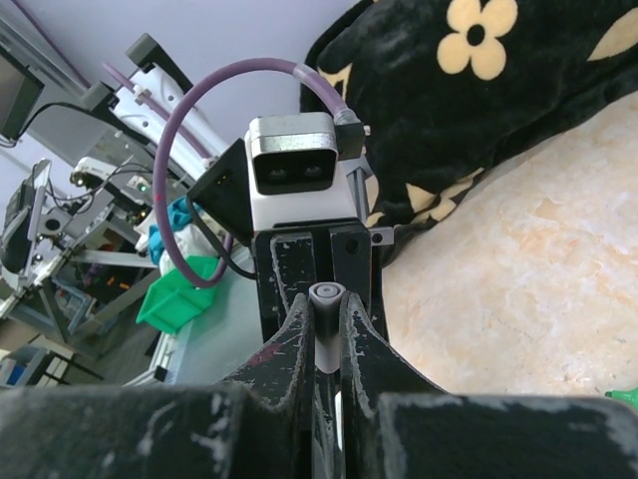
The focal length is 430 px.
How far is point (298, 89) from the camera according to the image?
795 millimetres

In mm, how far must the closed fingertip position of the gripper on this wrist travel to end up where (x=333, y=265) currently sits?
81

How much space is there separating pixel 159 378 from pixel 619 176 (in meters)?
0.856

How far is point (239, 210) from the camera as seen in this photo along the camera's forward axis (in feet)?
0.995

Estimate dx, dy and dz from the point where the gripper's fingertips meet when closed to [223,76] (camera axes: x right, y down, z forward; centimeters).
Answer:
(-6.2, -11.9, 11.3)

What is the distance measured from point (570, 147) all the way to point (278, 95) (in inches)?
19.72

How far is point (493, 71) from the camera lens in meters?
0.525

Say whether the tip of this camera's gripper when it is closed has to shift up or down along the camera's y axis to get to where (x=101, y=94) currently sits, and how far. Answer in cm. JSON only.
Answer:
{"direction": "up", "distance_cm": 16.9}

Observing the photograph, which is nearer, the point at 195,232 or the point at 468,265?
the point at 468,265

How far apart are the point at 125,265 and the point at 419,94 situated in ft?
10.739

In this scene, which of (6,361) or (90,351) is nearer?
(6,361)

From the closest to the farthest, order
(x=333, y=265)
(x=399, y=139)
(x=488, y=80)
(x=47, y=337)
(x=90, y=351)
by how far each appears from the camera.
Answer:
(x=333, y=265) → (x=488, y=80) → (x=399, y=139) → (x=47, y=337) → (x=90, y=351)

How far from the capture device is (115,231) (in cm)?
326.6

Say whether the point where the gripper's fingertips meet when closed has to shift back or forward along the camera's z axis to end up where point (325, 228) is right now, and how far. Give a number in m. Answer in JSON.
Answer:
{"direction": "forward", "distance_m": 0.082}

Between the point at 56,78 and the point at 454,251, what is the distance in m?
0.730

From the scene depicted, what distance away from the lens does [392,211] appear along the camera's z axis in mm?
641

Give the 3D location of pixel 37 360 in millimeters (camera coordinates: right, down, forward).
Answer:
(-1982, 856, 3128)

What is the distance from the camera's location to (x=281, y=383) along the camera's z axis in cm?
7.5

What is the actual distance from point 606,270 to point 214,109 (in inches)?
27.03

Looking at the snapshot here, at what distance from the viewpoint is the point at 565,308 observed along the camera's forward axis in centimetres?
41.2

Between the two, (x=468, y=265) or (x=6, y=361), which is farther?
(x=6, y=361)

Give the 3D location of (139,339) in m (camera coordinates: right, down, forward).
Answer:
(-1.349, 0.756, 3.313)

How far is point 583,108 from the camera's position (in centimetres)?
54.6

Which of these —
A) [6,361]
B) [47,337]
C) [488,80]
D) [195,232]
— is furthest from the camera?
[47,337]

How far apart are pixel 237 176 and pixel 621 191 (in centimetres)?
41.4

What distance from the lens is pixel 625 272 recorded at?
15.45 inches

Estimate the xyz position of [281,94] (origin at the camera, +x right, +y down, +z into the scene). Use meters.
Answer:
(-0.067, -0.267, 0.801)
